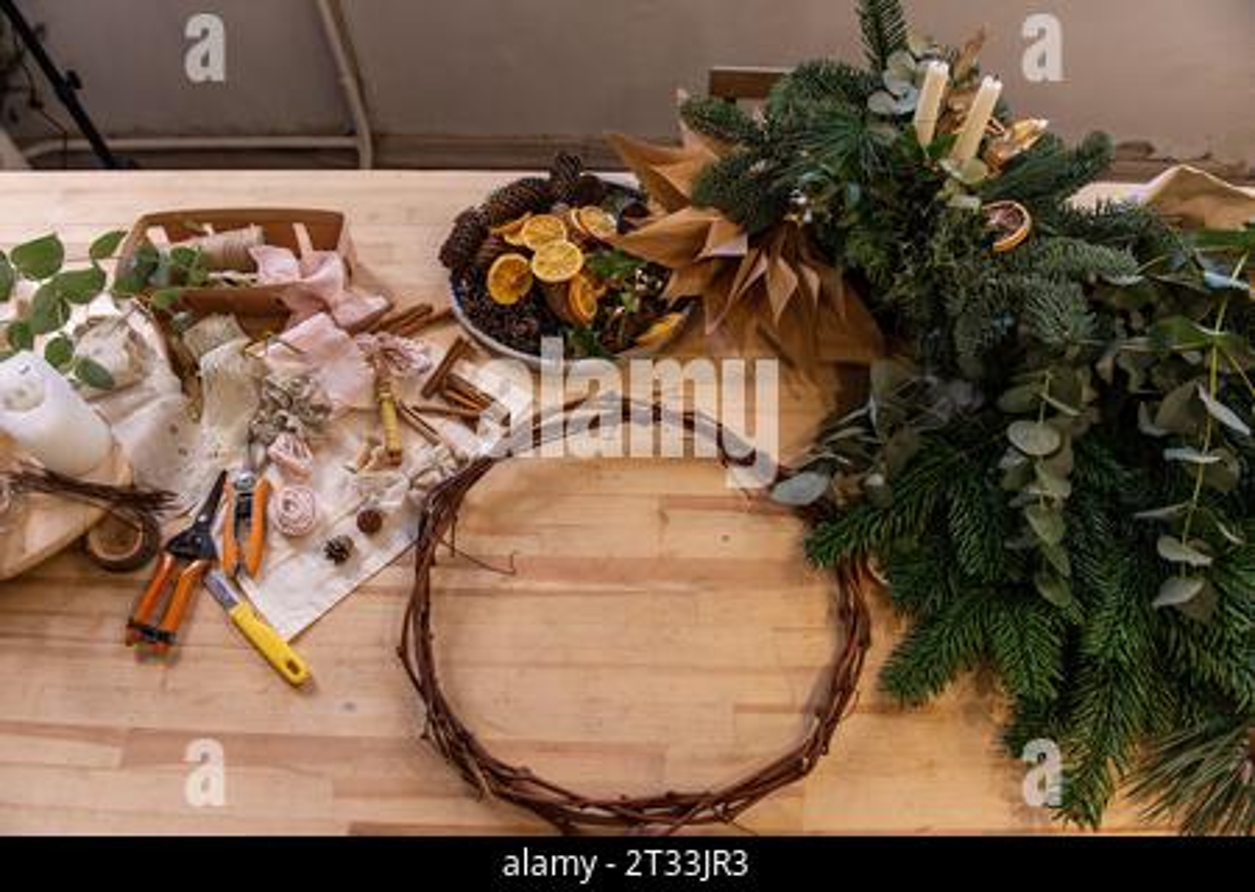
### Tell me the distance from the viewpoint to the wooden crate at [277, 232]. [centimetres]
176.1 cm.

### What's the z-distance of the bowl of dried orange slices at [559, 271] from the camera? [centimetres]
168.0 cm.

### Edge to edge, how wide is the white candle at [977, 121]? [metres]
0.021 m.

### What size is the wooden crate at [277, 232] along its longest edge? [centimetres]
27.3 cm.

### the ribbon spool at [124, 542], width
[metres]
0.083 m.

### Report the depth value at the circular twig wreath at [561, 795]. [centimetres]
144.9 cm.

